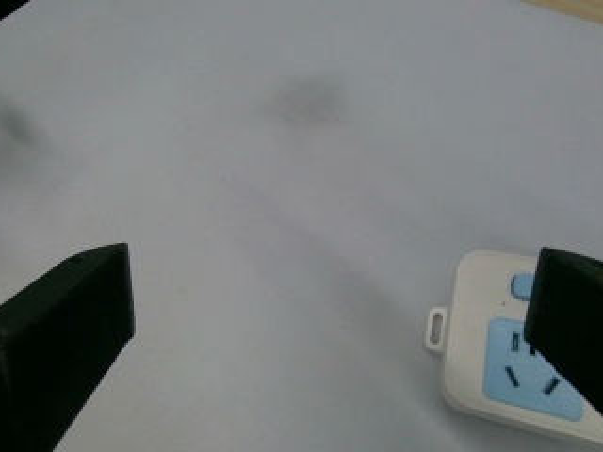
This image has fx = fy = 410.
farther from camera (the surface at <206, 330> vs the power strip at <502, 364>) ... surface at <206, 330>
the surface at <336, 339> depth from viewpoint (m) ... 0.21
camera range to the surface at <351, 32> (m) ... 0.32
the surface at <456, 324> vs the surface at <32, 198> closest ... surface at <456, 324>
